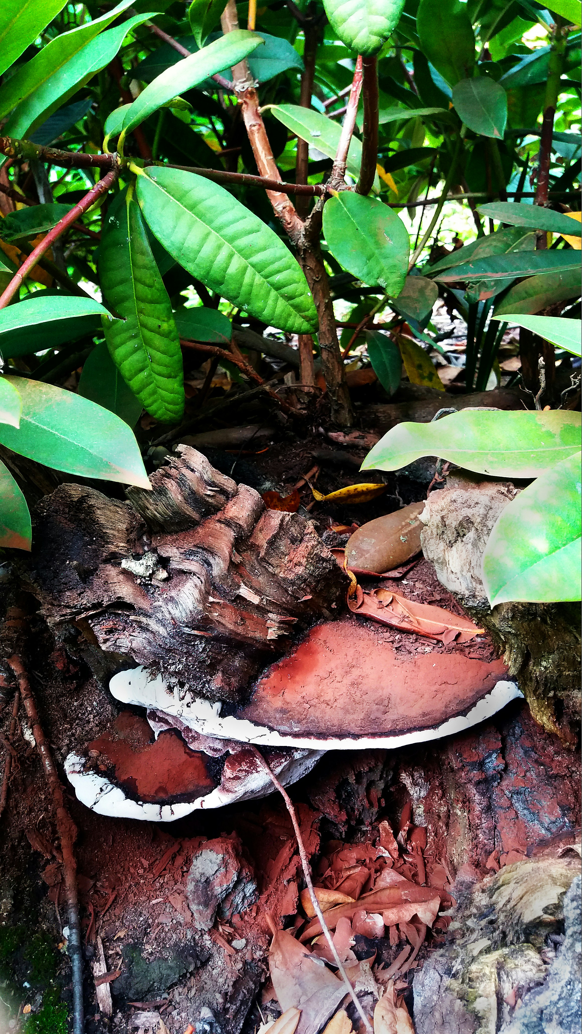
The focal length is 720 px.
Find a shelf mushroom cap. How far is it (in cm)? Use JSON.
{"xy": [340, 694], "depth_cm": 44.8}
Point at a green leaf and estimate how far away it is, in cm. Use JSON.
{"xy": [140, 313], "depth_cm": 44.9}
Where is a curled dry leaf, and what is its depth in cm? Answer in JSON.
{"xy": [412, 615], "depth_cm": 47.8}
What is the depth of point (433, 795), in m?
0.515
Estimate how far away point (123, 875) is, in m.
0.513
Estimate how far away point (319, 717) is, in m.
0.445
